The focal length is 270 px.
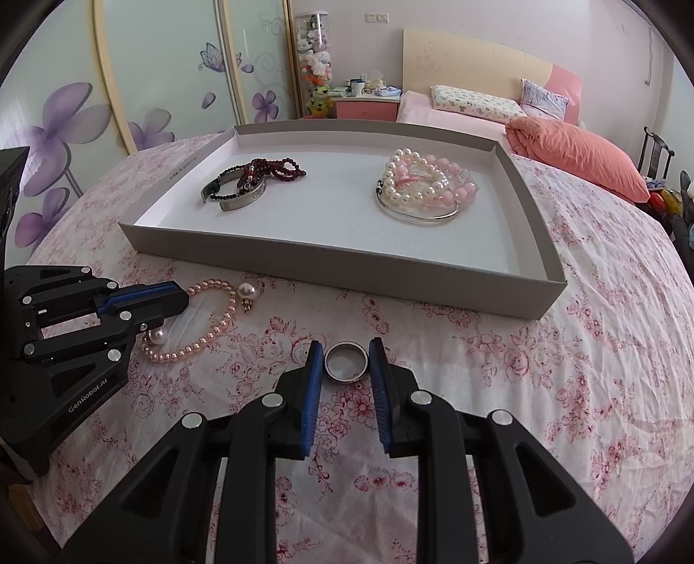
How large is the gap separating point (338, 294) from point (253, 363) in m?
0.06

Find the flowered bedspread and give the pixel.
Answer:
[585,348]

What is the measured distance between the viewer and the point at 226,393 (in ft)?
0.38

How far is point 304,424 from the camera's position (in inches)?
2.70

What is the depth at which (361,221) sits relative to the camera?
0.623ft

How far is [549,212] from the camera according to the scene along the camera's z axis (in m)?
0.20

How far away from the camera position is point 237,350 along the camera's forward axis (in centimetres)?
13.1

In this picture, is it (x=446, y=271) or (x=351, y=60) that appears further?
(x=351, y=60)

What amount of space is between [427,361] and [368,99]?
1904 mm

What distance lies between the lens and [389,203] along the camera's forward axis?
0.654 feet

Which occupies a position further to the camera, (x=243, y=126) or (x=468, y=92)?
(x=468, y=92)

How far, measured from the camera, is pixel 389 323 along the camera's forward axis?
138mm

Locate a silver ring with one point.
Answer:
[345, 362]

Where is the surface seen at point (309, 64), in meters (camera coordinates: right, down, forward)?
(-0.278, -1.610, 1.486)

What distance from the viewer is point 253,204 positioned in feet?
0.70

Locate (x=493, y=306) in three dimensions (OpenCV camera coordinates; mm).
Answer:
(80, 14, 129)

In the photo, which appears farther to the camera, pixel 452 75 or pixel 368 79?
pixel 368 79

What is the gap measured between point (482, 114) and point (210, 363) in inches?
70.78

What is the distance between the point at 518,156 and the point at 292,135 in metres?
0.30
